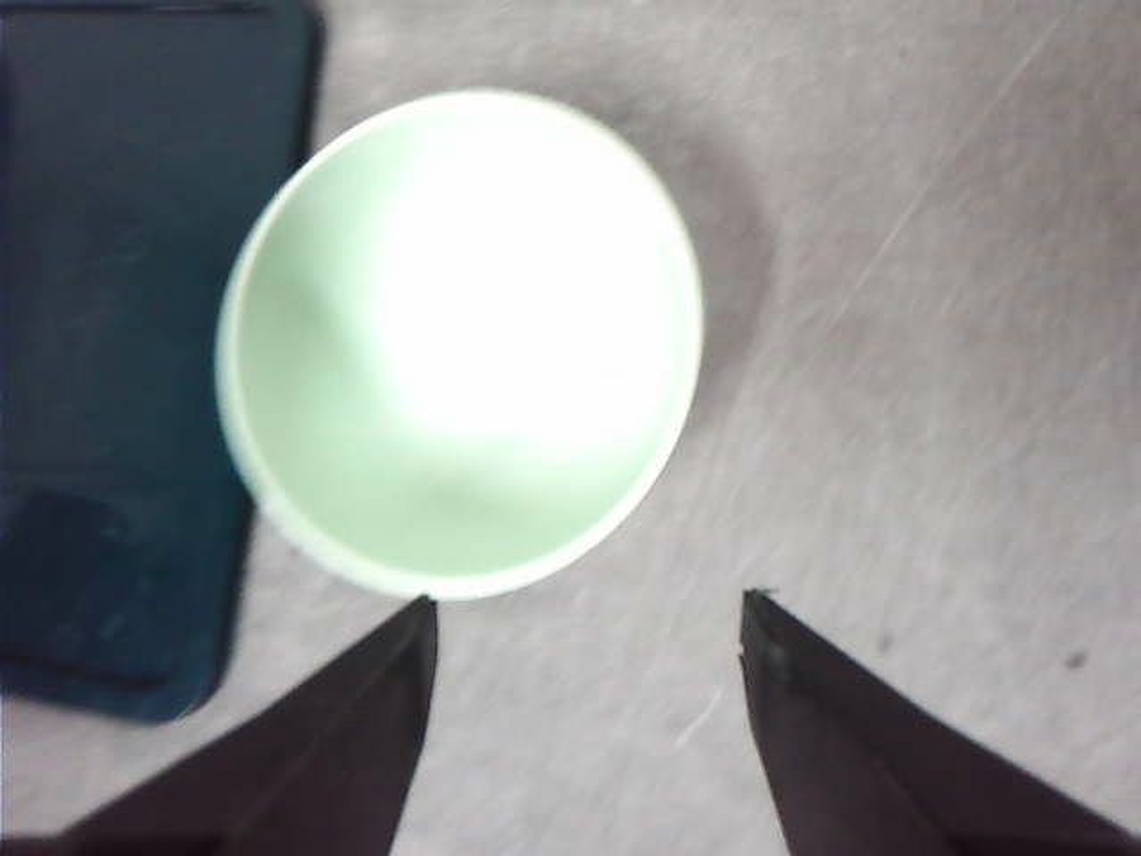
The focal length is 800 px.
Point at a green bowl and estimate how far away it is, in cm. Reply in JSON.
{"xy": [460, 329], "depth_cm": 27.9}
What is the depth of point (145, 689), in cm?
27.8
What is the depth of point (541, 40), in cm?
28.2
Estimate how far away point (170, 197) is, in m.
0.298
